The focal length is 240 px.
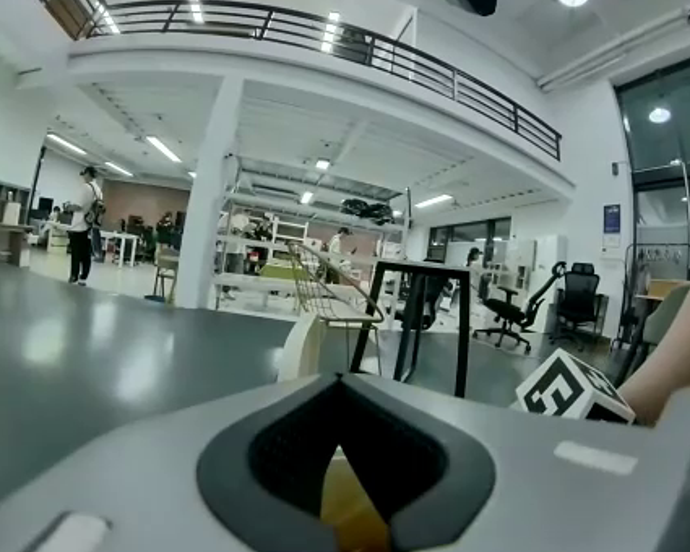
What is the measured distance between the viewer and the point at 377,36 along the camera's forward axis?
2266mm

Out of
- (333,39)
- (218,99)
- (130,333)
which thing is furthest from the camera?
(333,39)

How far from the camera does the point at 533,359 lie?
2023 mm

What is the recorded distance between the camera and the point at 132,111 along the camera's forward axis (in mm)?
2621

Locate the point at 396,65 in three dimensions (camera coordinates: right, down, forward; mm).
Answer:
(675, -2623, 2445)

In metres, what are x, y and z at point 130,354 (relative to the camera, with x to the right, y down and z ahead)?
(-1.144, 0.446, 1.046)

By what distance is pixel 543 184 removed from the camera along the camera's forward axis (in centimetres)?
305.0

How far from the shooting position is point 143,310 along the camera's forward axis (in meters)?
1.690

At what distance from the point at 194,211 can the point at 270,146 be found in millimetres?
2631

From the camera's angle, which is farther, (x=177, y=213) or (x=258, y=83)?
(x=177, y=213)

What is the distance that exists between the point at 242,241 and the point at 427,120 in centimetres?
238.9

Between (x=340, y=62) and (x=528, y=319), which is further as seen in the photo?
(x=528, y=319)

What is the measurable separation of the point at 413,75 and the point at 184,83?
2752mm

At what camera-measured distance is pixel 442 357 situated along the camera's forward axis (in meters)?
1.992

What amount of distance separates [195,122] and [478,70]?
4.615 m

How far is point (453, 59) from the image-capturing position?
109.26 inches

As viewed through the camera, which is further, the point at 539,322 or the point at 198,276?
the point at 539,322

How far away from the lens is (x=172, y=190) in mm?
5058

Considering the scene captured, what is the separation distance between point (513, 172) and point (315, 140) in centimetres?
303.1

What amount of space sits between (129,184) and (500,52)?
854.7 cm

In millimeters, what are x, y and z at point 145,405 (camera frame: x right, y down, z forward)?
(-780, 527, 756)

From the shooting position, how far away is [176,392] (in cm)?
90.8

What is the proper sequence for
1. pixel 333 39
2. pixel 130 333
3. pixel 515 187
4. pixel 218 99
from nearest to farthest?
pixel 130 333, pixel 218 99, pixel 333 39, pixel 515 187
